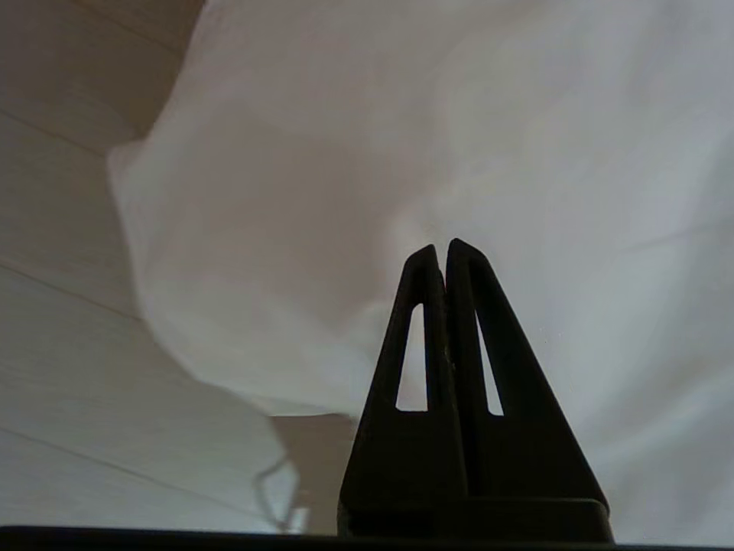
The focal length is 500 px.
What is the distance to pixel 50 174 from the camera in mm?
738

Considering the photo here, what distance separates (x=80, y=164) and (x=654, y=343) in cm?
78.6

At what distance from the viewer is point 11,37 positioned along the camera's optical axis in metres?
0.74

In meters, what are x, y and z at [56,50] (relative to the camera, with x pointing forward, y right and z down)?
(0.748, -0.447, -0.324)

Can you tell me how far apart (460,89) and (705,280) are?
0.12 metres

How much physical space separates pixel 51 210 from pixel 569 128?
0.77m

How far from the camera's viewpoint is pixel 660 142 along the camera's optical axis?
175 millimetres

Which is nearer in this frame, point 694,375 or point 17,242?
point 694,375

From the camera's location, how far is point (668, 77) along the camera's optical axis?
0.586 ft

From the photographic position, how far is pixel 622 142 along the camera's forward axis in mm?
172

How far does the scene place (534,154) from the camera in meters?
0.16

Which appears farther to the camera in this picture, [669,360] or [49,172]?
[49,172]

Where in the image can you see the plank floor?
(9, 307)

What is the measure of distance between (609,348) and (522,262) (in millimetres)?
52

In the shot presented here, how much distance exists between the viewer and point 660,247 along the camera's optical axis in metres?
0.18

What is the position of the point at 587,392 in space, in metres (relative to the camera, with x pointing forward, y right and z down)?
(0.181, 0.083, 0.044)

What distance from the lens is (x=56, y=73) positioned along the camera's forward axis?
74.4cm
